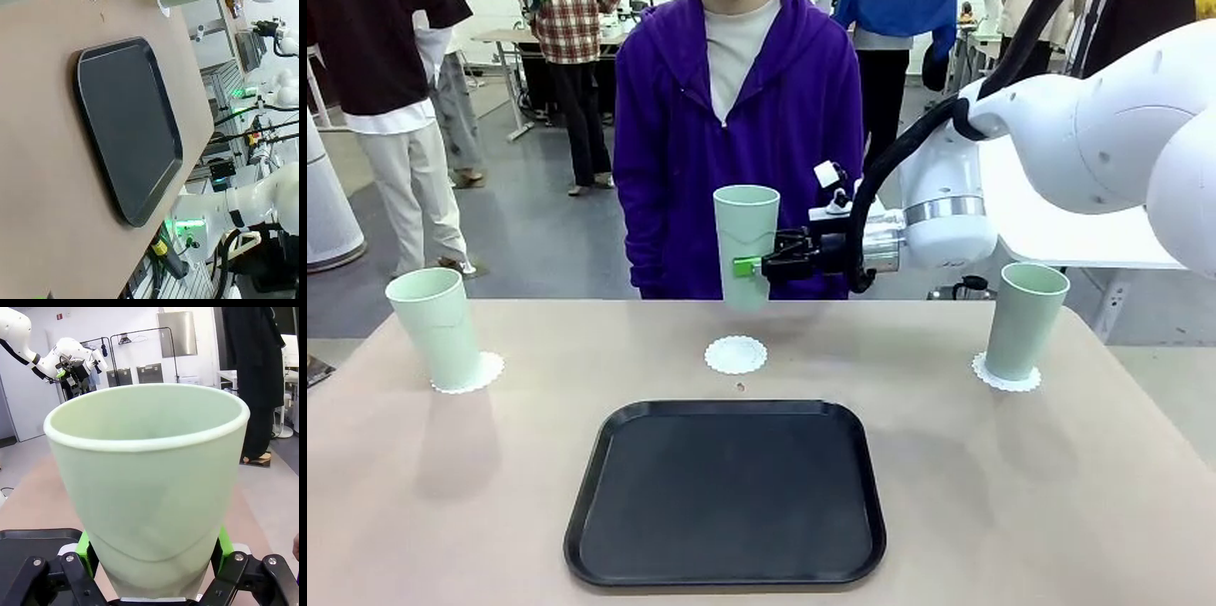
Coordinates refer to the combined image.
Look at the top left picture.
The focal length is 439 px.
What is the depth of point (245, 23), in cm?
271.5
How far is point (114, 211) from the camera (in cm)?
58.3
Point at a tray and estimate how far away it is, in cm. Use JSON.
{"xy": [128, 127], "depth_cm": 67.7}
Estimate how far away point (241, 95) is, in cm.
302.8
